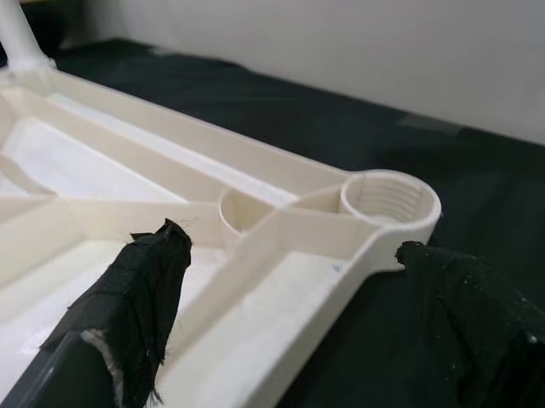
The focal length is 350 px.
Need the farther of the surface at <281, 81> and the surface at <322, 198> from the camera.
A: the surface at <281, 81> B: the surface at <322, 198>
A: the surface at <281, 81>
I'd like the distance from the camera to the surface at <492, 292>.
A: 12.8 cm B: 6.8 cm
B: 6.8 cm
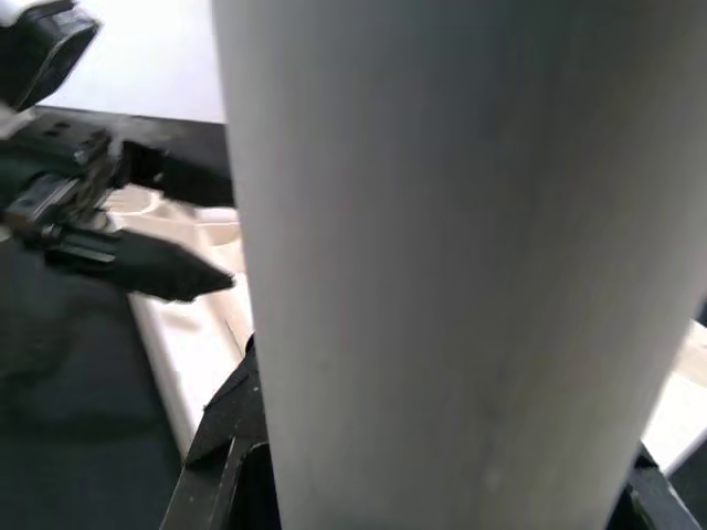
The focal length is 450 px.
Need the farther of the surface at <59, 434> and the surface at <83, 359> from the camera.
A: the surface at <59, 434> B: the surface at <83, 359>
B: the surface at <83, 359>
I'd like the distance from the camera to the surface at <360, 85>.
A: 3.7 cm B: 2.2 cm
A: 3.7 cm
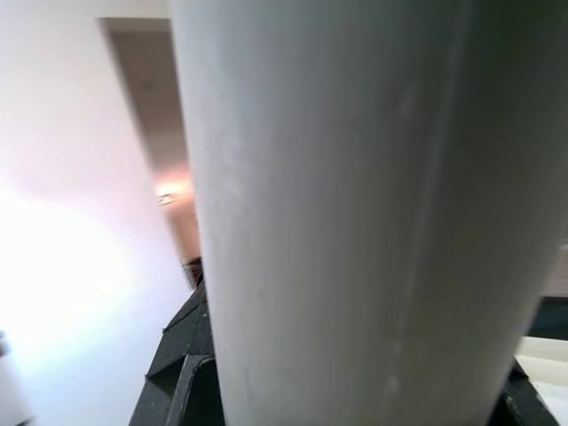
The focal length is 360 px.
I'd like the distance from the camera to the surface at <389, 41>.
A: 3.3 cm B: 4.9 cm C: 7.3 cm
A: 3.3 cm
